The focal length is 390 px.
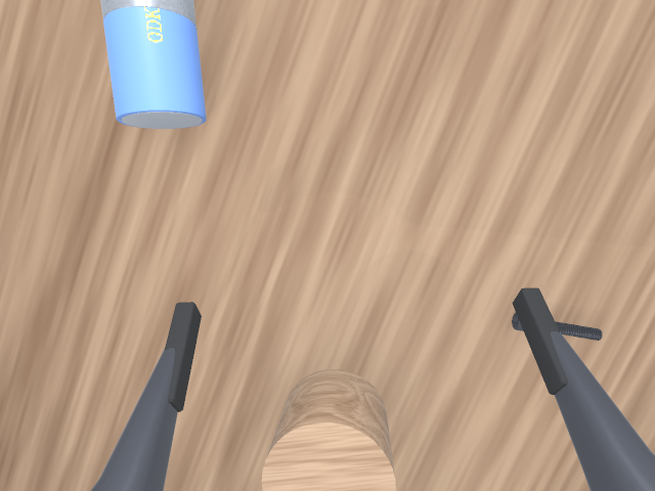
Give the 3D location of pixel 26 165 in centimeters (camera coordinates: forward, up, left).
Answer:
(14.1, 2.9, 10.9)

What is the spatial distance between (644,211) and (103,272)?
0.19 metres

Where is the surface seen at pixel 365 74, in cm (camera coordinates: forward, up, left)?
(12.8, 5.6, -1.3)

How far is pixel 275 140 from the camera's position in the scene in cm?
13.3

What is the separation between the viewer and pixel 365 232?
0.440 feet

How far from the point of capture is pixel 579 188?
127mm

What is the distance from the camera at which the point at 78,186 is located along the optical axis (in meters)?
0.14

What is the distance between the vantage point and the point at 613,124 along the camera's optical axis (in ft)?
0.41

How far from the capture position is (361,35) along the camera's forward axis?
12.6 cm

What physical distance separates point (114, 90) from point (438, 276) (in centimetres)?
11.6

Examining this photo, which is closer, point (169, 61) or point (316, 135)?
point (169, 61)

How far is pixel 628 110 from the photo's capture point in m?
0.12

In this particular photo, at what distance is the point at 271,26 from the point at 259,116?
2.9 centimetres

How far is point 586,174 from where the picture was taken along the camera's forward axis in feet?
0.41

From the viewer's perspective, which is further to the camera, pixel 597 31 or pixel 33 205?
pixel 33 205

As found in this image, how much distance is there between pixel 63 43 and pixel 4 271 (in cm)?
8.6
